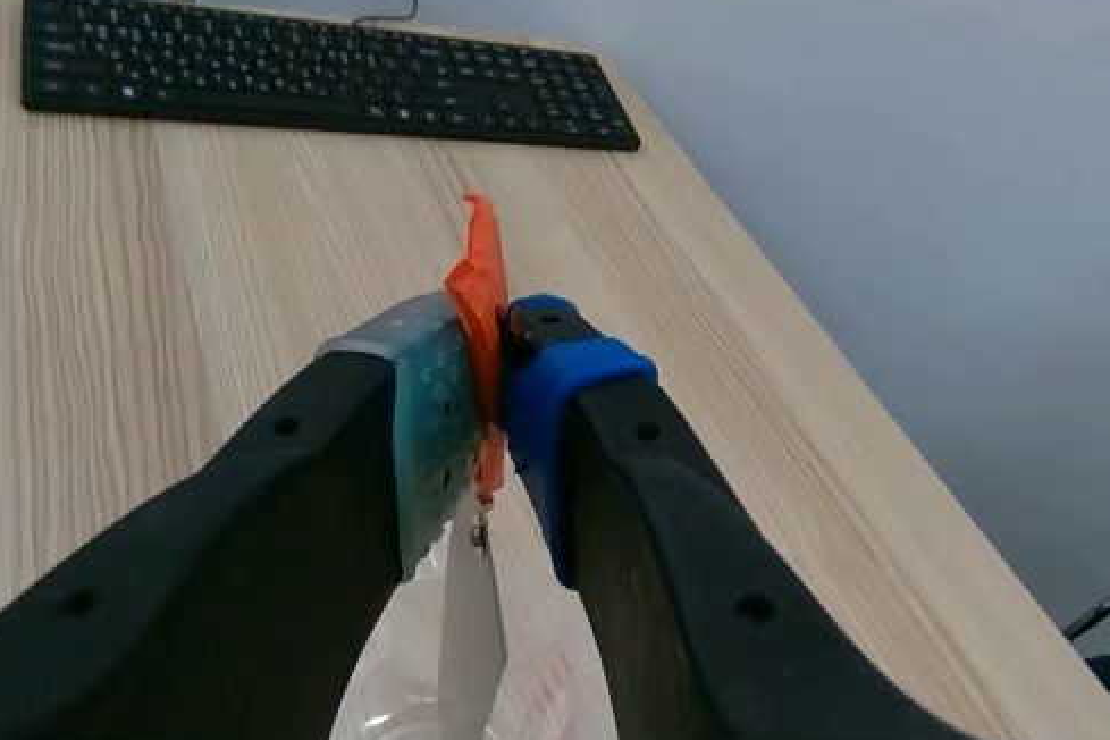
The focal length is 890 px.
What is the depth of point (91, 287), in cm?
42.8
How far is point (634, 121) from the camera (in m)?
0.733
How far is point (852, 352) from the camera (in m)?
0.902
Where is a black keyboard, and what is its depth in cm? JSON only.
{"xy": [328, 64], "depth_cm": 61.0}
